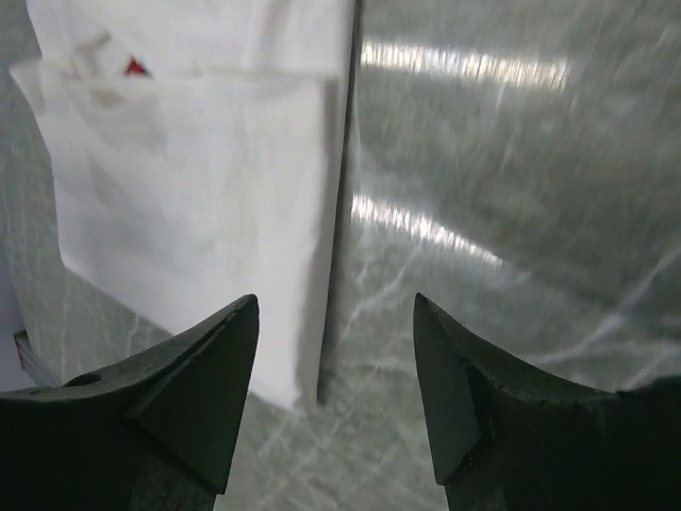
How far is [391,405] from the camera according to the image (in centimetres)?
23.0

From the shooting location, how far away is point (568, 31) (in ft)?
0.44

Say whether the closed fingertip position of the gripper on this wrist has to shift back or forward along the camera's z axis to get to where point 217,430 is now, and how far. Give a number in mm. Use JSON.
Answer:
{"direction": "back", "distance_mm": 45}

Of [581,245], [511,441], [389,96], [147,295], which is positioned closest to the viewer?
[511,441]

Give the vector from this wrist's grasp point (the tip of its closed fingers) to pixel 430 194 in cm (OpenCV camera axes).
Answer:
(4.0, -4.4, 3.0)

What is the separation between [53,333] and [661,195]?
2.244 feet

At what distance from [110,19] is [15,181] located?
1.046ft

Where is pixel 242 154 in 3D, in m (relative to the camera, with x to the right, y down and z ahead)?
(-0.060, -0.055, 0.233)

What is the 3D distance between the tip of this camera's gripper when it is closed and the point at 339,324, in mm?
89

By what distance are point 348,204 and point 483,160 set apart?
0.230 feet

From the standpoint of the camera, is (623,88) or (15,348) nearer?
(623,88)

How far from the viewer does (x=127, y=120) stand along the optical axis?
0.989ft

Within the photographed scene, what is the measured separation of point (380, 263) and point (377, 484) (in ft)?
0.48

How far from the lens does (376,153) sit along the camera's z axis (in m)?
0.19

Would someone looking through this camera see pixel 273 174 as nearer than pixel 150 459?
No

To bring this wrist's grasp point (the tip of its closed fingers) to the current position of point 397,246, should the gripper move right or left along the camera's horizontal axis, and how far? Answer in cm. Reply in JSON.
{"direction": "right", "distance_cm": 2.8}

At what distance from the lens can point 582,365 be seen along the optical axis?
0.533 ft

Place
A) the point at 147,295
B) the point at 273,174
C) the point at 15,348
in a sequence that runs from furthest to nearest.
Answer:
1. the point at 15,348
2. the point at 147,295
3. the point at 273,174

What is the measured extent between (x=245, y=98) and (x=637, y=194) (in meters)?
0.18

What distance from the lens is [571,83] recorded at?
137 millimetres

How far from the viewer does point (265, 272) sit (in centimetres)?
24.9

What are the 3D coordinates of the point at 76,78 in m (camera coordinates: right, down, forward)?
(-0.216, -0.138, 0.327)

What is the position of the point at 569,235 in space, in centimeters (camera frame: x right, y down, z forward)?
(8.0, -0.6, 15.2)

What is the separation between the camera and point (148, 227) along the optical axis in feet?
1.07

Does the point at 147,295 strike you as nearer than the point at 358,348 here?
No

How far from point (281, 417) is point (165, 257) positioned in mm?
152

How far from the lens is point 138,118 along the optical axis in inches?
11.50
